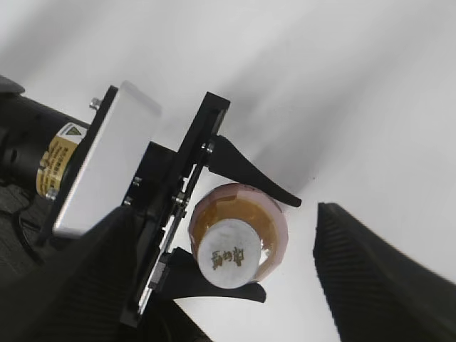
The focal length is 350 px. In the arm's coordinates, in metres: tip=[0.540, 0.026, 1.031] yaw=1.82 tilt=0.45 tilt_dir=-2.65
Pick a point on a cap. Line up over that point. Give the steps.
Cap: at (229, 252)
Spot straight below the gripper: (239, 203)
Error right in the picture ≈ -0.003 m
Error up in the picture ≈ -0.018 m
Picture right, in the arm's axes = (cos(yaw), sin(yaw)) = (cos(1.82), sin(1.82)) = (-0.247, 0.969)
Picture up, in the arm's axes = (-sin(yaw), cos(yaw)) = (-0.969, -0.247)
Move = error right * picture right + error up * picture up = -0.003 * (-0.247, 0.969) + (-0.018) * (-0.969, -0.247) = (0.018, 0.002) m
Target = tip + move = (0.540, 0.026) + (0.018, 0.002) = (0.558, 0.028) m
Distance to move = sqrt(0.018^2 + 0.002^2) = 0.018 m
Lined up before moving (within 0.02 m)? 0.018 < 0.02, so yes
